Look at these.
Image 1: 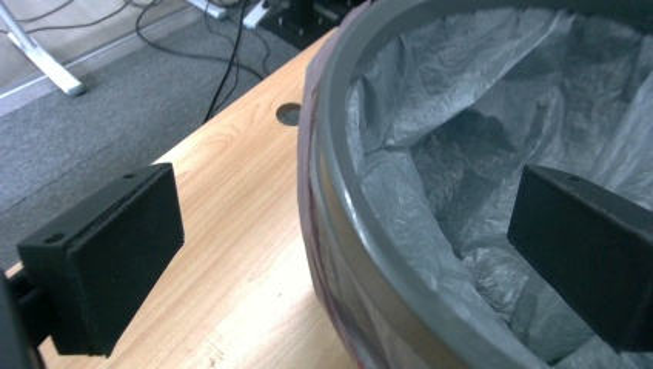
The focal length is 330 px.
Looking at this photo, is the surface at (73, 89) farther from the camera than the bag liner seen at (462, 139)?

yes

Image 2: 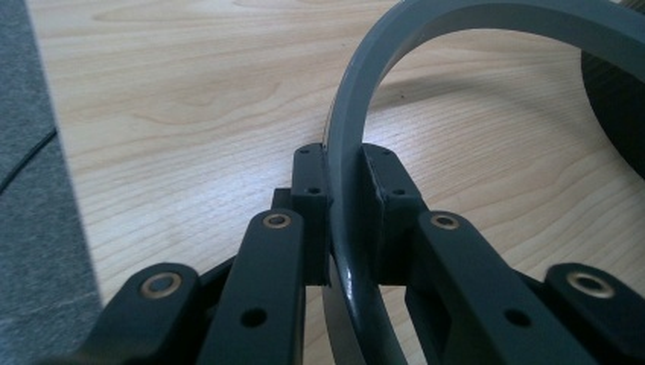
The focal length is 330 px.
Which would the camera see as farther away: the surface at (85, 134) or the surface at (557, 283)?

the surface at (85, 134)

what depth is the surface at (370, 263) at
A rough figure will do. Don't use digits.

ninety-one millimetres

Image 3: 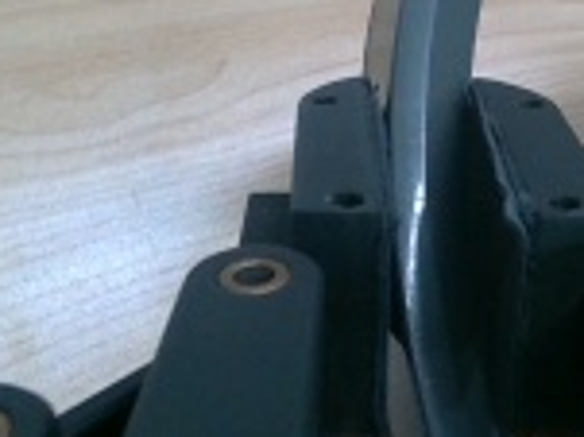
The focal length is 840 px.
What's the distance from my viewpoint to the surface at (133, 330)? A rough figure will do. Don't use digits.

two hundred twenty-three millimetres

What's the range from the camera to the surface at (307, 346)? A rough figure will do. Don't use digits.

sixty-eight millimetres

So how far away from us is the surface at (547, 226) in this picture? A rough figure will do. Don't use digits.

seventy-seven millimetres

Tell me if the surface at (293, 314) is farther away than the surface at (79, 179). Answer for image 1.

no

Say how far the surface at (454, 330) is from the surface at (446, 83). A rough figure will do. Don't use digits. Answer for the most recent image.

thirty-one millimetres

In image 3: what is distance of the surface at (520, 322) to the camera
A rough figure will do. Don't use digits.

eighty-two millimetres

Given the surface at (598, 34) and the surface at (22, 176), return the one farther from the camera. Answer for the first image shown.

the surface at (22, 176)

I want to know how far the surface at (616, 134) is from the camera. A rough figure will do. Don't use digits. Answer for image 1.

two hundred twenty-seven millimetres

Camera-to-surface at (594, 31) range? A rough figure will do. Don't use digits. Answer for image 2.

one hundred sixty-six millimetres

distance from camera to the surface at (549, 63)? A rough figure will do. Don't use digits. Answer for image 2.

two hundred fifty-one millimetres

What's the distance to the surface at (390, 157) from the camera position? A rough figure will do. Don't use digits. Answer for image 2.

one hundred millimetres

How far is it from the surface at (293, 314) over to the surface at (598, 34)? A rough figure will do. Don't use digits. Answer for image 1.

three hundred fifty-two millimetres

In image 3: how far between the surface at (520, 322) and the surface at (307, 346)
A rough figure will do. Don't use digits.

twenty-five millimetres

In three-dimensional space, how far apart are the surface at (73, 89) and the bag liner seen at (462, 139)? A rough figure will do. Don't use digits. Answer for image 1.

one thousand five hundred sixty-five millimetres

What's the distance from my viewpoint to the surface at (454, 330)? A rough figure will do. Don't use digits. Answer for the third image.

ninety-three millimetres

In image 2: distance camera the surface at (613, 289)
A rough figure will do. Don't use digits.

sixty millimetres

